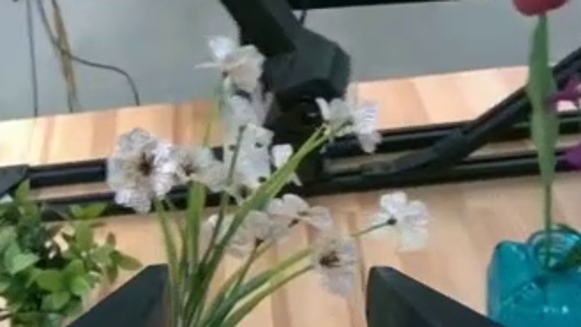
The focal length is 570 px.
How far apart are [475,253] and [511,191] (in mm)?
106

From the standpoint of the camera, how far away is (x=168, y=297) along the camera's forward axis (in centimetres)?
9.6

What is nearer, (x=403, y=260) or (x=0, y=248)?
(x=0, y=248)

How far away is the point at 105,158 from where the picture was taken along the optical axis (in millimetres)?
690

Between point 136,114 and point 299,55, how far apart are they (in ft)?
1.050

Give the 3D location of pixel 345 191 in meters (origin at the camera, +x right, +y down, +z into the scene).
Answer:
(0.064, 0.035, 0.710)

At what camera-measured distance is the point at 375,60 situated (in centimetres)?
215.2

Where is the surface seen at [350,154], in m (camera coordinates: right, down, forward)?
(0.072, -0.010, 0.731)

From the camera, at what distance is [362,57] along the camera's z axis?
216.3cm

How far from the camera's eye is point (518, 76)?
0.815m

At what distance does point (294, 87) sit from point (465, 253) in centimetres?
27.6

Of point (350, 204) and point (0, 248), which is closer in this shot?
point (0, 248)

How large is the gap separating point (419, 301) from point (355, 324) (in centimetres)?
50.1

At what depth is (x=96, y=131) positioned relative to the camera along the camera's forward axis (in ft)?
2.431

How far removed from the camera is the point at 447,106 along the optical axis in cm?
77.8

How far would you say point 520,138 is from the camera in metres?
0.749

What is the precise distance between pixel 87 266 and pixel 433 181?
16.85 inches

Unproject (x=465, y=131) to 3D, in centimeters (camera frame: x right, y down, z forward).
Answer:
(19.6, -3.5, 68.3)

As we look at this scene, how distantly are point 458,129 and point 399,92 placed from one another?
13.1 centimetres

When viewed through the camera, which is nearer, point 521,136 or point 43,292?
point 43,292

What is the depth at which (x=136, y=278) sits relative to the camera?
9.5 centimetres
